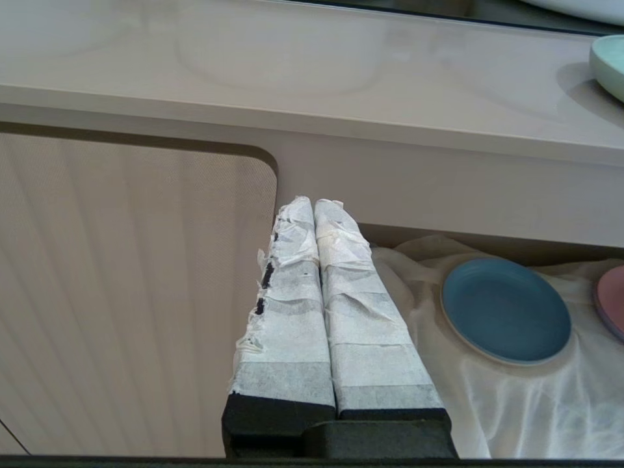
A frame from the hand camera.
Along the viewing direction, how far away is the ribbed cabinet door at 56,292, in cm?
40.5 cm
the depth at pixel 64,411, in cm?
59.5 cm
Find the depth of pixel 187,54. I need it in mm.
344 mm
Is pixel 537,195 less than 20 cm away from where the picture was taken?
no
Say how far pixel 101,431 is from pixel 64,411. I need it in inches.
3.2 in
